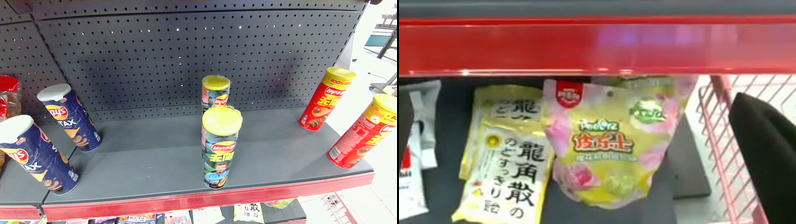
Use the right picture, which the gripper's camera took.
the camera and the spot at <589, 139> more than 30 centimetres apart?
yes
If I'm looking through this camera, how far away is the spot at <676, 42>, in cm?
28.8
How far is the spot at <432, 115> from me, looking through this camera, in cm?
69.6
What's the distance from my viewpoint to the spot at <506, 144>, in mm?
655
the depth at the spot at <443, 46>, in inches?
10.6
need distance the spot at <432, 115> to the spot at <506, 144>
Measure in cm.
15.3
